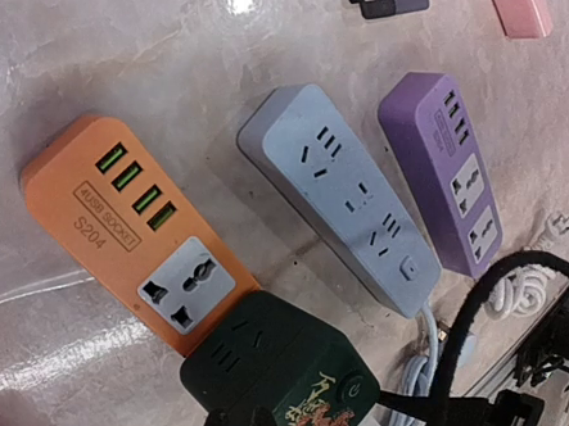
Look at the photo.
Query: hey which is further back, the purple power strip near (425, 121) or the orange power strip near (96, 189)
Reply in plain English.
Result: The more distant is the purple power strip.
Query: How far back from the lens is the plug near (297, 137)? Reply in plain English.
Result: Close to 208mm.
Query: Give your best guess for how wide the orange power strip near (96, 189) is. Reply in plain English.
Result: Maybe 48mm.
